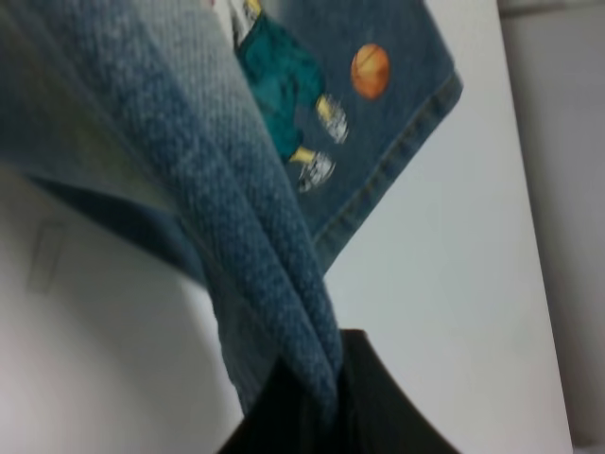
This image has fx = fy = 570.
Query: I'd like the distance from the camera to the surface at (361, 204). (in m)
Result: 0.323 m.
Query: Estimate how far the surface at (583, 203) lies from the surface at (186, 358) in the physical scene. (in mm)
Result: 288 mm.
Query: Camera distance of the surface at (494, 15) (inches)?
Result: 14.0 in.
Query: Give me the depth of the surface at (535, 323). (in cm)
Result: 44.4 cm.
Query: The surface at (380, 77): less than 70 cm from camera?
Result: Yep.
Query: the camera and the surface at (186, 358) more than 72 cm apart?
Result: Nope.
